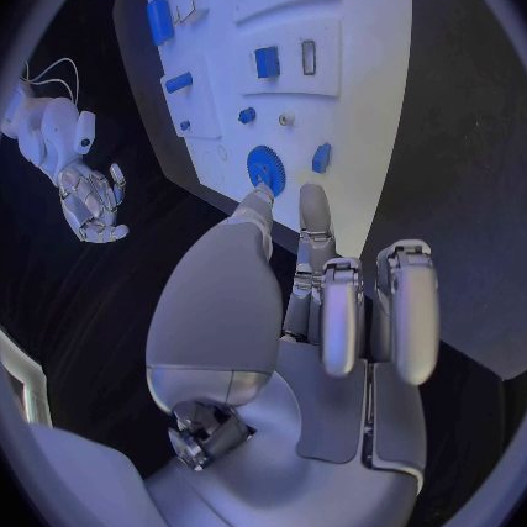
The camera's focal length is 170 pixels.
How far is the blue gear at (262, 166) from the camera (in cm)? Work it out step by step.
True size ≈ 5.9 cm
Opposite edges: (248, 153), (283, 187)
Apparent size = √((283 − 248)² + (187 − 153)²) = 49 px
Distance from the camera = focal length × true size ÷ apparent size = 170 × 5.9 ÷ 49 = 20.5 cm
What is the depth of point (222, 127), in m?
0.220
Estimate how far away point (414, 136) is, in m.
0.098
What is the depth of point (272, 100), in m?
0.154
